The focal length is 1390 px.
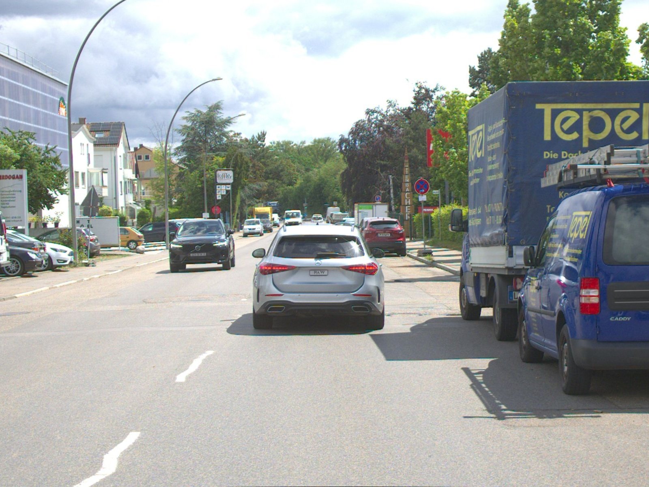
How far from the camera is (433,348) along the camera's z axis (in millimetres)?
16586

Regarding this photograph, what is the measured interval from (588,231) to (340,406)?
2.66 m

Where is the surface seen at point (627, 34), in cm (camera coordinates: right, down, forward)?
(818, -560, 3747)

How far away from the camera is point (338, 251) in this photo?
1845 cm

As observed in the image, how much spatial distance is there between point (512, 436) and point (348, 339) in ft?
26.1

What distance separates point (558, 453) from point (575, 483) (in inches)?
41.9

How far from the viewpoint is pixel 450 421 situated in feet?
34.9

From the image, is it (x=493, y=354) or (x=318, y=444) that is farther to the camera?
(x=493, y=354)

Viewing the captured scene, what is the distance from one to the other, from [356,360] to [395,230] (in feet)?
138

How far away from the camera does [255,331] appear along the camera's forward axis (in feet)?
62.4

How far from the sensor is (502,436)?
32.4ft

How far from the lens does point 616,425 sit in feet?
34.1

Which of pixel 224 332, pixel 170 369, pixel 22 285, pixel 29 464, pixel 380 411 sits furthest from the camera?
pixel 22 285

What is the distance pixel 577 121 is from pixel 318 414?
6.35m

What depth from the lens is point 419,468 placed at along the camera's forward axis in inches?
342

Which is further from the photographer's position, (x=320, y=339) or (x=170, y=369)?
(x=320, y=339)

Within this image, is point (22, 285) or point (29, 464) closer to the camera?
point (29, 464)

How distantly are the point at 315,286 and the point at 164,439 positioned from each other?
826 cm

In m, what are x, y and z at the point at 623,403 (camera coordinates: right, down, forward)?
(2.48, 1.31, 11.49)

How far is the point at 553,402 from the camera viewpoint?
11636 millimetres

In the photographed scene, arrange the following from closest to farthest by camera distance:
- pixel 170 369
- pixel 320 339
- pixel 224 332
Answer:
pixel 170 369
pixel 320 339
pixel 224 332

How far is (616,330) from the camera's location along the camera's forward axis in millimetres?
11270

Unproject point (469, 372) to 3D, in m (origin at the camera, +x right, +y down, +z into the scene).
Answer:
(1.45, 1.29, 13.95)
